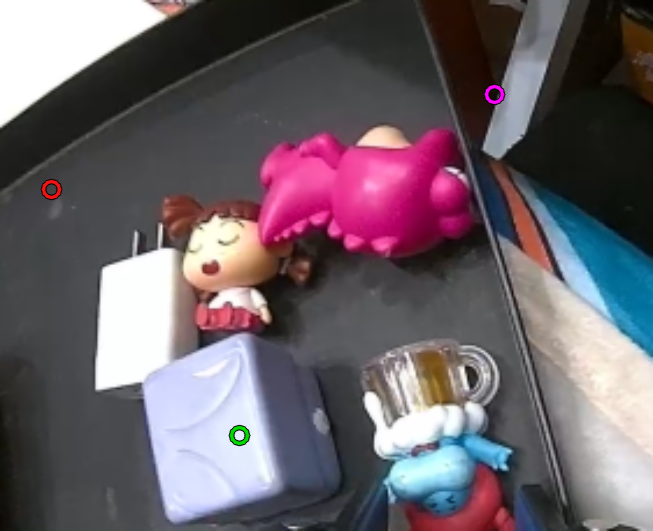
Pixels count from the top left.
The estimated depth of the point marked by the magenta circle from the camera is 0.621 metres.
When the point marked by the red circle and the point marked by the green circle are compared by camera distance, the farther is the point marked by the red circle.
